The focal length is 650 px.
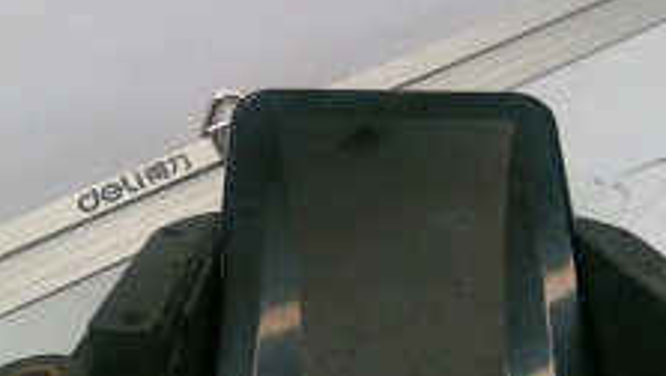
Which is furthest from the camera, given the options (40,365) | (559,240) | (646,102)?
(646,102)

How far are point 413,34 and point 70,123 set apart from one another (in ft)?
0.27

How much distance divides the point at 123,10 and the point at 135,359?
12.0cm

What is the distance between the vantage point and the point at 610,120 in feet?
0.45

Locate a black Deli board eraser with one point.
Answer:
[389, 344]

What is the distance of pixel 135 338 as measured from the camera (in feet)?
0.21

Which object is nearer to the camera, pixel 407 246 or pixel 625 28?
pixel 407 246

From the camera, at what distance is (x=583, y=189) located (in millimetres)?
127

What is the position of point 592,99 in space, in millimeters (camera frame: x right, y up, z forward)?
(55, 18, 139)

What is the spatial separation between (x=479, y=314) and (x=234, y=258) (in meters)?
0.03

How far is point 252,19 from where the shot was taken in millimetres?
161

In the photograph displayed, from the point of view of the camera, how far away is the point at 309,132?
0.306 feet

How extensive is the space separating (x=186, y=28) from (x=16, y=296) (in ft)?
0.26

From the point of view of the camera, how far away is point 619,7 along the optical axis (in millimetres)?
154

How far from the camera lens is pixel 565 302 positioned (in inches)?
3.15

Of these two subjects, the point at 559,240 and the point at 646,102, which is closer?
the point at 559,240

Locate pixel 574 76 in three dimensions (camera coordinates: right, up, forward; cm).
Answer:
(5.2, 2.4, 14.3)

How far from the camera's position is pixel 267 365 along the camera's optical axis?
0.241 feet
